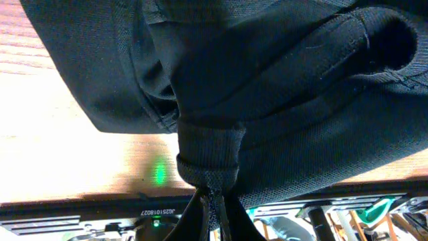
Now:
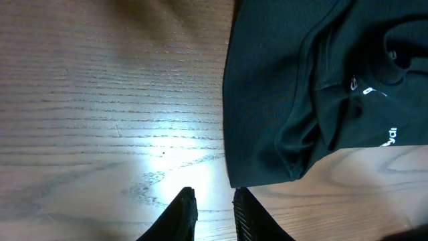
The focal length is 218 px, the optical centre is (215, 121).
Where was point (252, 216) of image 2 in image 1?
on the gripper
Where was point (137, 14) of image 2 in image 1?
out of view
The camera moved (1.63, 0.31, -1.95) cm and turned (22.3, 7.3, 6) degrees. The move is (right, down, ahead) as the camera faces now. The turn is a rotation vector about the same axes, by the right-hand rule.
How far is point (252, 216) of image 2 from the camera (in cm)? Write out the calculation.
Match in image 1: it moves with the camera, so can't triangulate
Depth ~ 6.6 cm
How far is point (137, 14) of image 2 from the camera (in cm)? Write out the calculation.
Match in image 1: out of view, so can't triangulate
Depth ~ 14.3 cm
